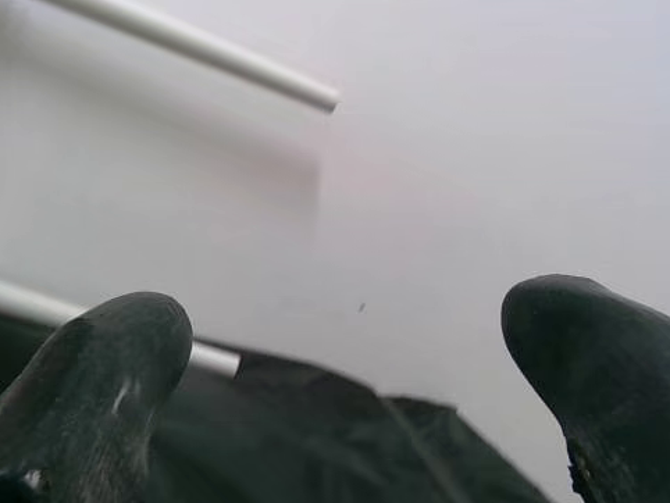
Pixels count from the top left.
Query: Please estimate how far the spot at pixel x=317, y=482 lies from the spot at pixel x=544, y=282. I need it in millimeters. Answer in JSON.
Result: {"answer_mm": 367}
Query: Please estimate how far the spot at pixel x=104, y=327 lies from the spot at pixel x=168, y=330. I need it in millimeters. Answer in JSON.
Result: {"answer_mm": 13}
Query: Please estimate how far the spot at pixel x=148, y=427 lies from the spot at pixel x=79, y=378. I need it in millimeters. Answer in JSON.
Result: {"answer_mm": 16}
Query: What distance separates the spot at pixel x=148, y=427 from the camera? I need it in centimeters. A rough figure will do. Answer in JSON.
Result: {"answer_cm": 8}
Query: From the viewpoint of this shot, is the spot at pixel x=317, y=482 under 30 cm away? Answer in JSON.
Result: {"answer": false}
